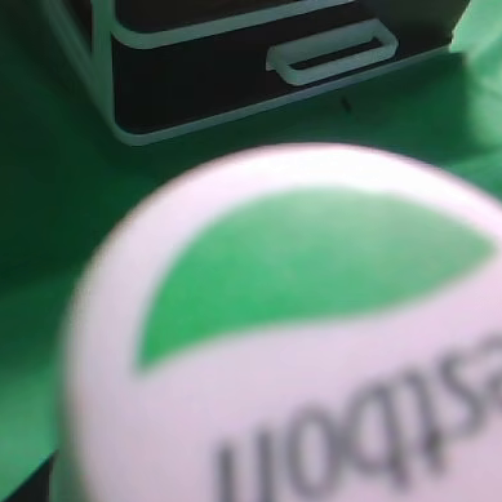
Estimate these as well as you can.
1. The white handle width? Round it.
It's about 3 cm across.
